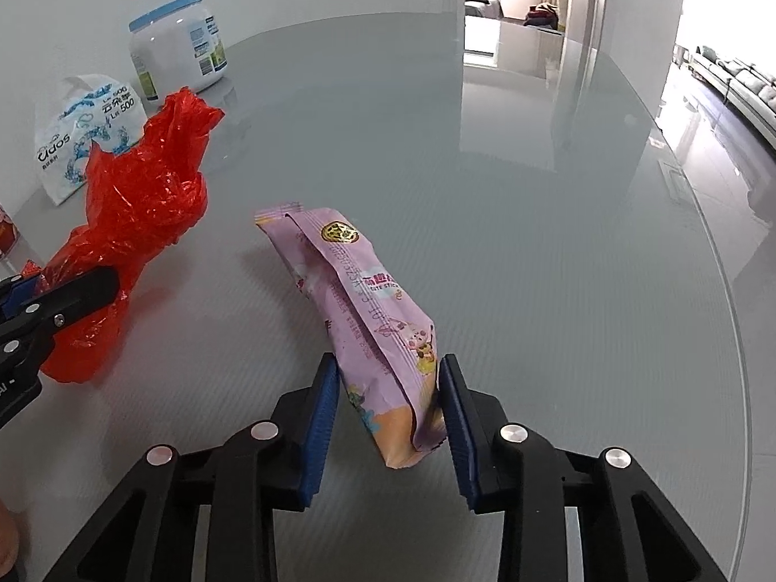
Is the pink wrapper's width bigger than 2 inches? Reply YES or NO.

NO

